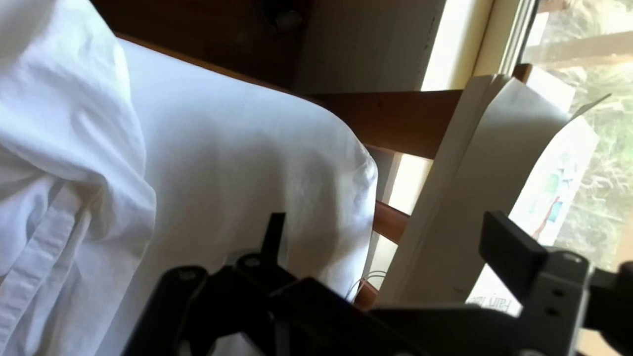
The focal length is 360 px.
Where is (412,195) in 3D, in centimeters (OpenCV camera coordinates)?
(14.1, 2.3, 54.5)

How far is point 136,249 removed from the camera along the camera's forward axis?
0.29 metres

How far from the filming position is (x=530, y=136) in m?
0.26

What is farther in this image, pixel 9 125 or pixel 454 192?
pixel 454 192

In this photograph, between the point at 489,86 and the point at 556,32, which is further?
the point at 556,32

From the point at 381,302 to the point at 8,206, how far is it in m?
0.28

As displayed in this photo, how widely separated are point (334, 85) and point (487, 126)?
61.4 centimetres

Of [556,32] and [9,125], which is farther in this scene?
[556,32]

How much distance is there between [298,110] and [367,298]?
0.763 feet

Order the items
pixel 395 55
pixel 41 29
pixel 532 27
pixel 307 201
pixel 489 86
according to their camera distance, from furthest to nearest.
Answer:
pixel 395 55, pixel 532 27, pixel 307 201, pixel 489 86, pixel 41 29

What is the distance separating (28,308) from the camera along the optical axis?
0.865ft

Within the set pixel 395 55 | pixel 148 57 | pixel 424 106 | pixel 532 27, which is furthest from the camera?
pixel 395 55

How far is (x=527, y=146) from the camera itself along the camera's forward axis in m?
0.26

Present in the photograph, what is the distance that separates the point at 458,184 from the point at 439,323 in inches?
7.81

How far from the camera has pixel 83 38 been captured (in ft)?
0.74

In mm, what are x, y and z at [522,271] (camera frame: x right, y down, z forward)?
(73, 33, 129)

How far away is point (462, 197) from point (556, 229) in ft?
0.31

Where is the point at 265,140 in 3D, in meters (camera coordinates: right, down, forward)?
(-0.049, -0.037, 0.336)

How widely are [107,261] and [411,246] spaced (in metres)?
0.24

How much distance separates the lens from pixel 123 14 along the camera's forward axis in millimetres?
942

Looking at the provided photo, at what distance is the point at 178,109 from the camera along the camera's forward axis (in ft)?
0.98

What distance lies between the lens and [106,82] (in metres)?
0.24

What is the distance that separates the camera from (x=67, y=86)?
0.750ft
